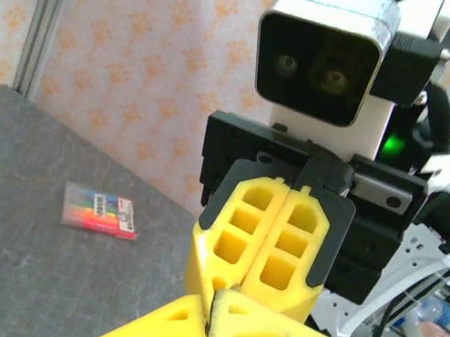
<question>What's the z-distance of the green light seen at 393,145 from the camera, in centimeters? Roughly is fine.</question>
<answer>24 cm.</answer>
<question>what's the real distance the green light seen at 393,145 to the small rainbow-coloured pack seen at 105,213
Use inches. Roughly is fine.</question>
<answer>20 in.</answer>
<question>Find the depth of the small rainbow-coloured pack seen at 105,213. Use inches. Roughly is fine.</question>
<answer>25 in.</answer>
